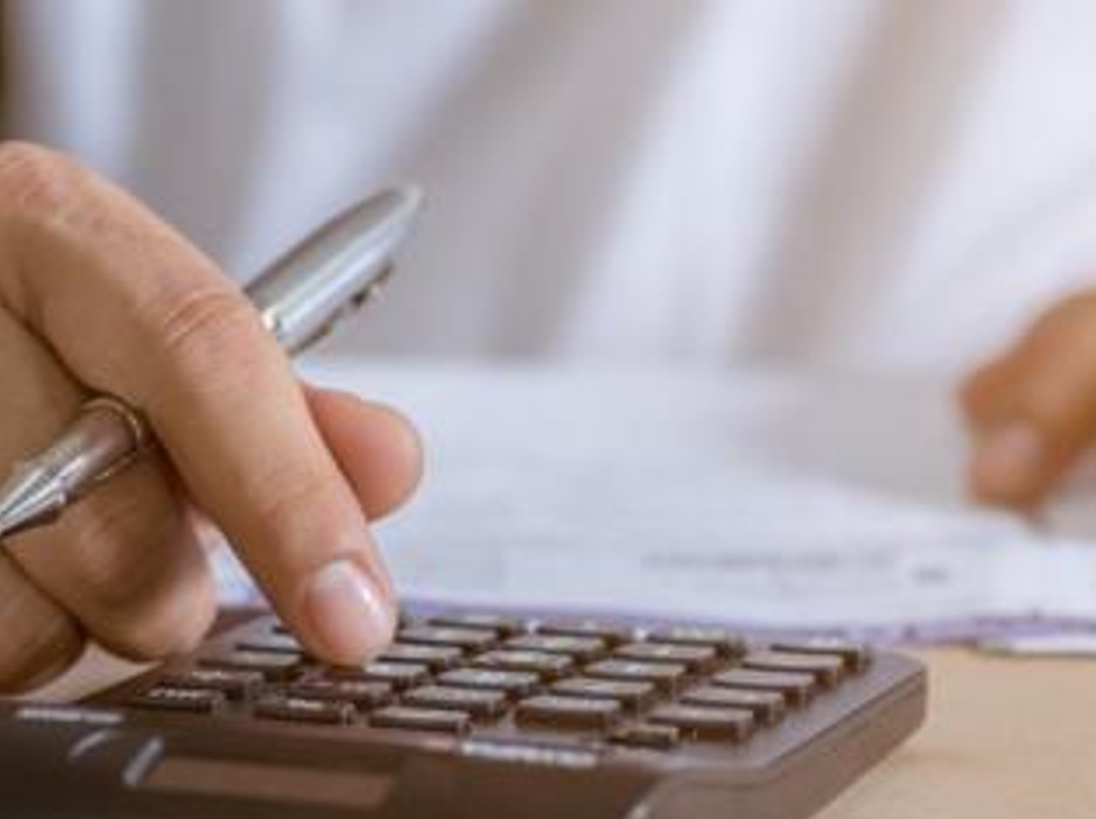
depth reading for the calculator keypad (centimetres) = 61.3
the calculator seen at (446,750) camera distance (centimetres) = 56.4
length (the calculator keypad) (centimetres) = 10.5
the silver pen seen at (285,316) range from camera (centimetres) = 71.1
